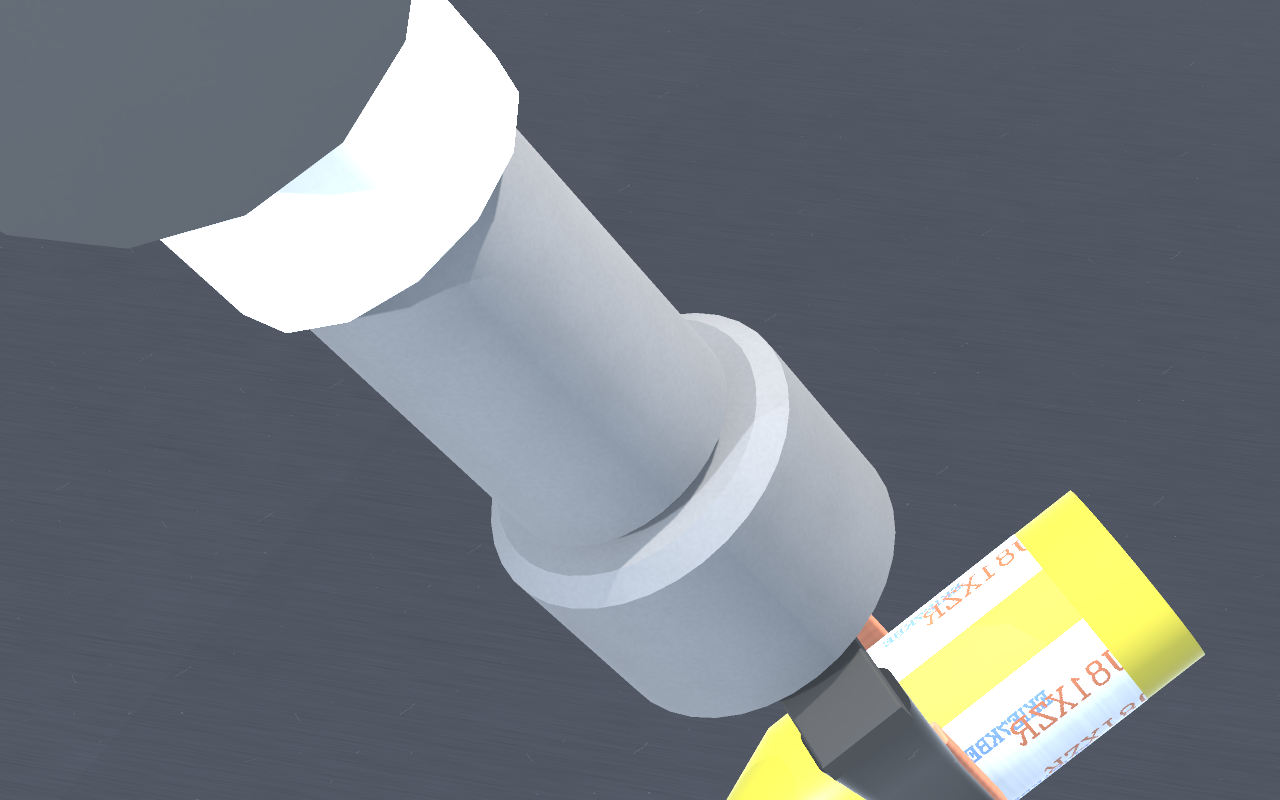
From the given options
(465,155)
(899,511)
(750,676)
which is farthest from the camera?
(899,511)

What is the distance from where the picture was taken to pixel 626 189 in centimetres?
206.5

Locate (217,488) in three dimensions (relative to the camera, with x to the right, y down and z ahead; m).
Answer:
(-0.330, 0.069, 1.744)

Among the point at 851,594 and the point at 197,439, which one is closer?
the point at 851,594

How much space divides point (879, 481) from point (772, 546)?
0.042 m

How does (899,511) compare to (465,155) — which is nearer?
(465,155)

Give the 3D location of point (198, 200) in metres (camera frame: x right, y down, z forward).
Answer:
(-0.058, -0.026, 0.292)

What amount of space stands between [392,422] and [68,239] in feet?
5.005

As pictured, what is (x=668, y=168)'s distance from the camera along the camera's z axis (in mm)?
2092

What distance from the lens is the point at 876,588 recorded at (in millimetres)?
403

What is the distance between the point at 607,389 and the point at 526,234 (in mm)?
32

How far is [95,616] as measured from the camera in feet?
5.364

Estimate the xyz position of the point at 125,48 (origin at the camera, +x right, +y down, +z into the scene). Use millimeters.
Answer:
(-63, -43, 274)

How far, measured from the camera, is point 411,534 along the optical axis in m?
1.702

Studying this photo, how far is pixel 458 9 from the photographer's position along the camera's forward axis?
7.636 feet

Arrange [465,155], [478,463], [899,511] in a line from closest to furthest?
[465,155], [478,463], [899,511]

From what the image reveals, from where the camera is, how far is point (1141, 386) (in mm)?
1837

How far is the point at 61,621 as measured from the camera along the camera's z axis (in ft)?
5.351

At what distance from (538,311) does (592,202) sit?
1.714m

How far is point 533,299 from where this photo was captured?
0.342m

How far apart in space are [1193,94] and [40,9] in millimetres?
2036

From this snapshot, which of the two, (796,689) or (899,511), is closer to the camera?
(796,689)
